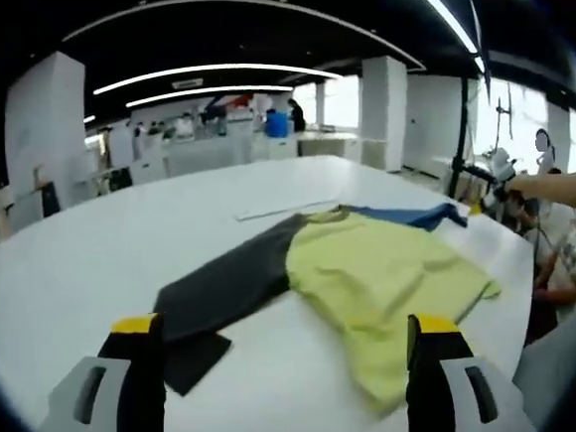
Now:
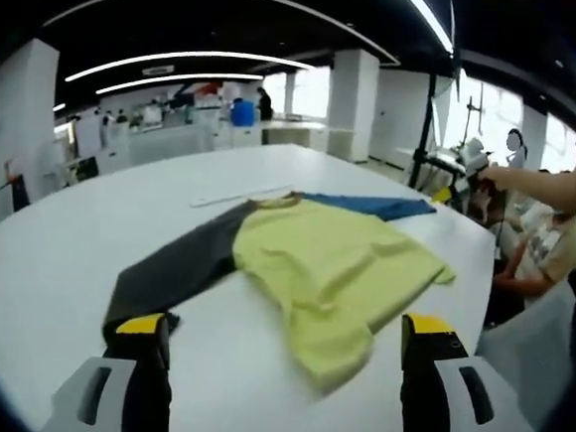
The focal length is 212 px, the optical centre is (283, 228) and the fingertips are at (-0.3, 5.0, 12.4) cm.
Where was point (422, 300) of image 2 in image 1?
[470, 317]
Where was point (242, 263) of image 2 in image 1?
[297, 282]
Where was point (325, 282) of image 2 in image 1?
[384, 302]
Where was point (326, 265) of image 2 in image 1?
[382, 284]
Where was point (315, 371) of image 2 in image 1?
[377, 394]
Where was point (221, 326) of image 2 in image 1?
[277, 350]
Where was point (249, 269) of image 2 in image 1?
[305, 289]
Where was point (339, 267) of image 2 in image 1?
[395, 286]
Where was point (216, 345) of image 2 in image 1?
[272, 370]
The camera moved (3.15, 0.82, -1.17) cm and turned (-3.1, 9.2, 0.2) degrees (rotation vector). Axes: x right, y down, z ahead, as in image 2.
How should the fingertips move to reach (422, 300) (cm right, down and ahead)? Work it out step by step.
Same point in image 1: (470, 317)
Lens distortion: too large to triangulate
Estimated depth ≈ 25.0 cm
Right of the camera ≈ 20.5 cm
Down from the camera ≈ 10.6 cm
Offset = (right, down, depth) - fingertips = (20.5, 10.6, 25.0) - (-0.3, 5.0, 12.4) = (20.8, 5.6, 12.6) cm
Would the fingertips close on that exact spot? no
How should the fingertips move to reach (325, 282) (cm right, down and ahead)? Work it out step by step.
Same point in image 1: (384, 302)
Lens distortion: too large to triangulate
Estimated depth ≈ 25.4 cm
Right of the camera ≈ 5.2 cm
Down from the camera ≈ 6.7 cm
Offset = (right, down, depth) - fingertips = (5.2, 6.7, 25.4) - (-0.3, 5.0, 12.4) = (5.5, 1.7, 13.0) cm
Would the fingertips close on that exact spot? no
